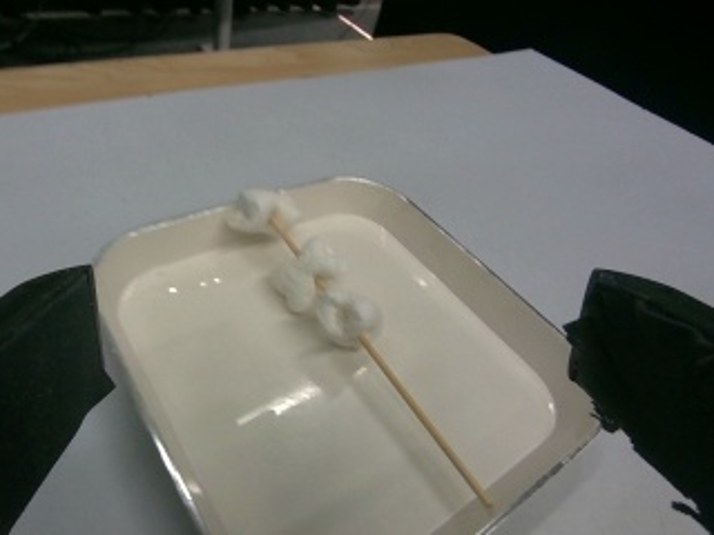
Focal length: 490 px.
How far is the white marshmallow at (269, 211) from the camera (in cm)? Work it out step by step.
True size: about 2.8 cm
Edges: (233, 211), (297, 211)
Apparent size = 297 - 233 = 64 px
Depth = focal length * true size / apparent size = 490 * 2.8 / 64 = 21.4 cm
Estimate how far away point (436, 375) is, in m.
0.186
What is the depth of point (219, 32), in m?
1.605
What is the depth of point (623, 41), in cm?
72.6
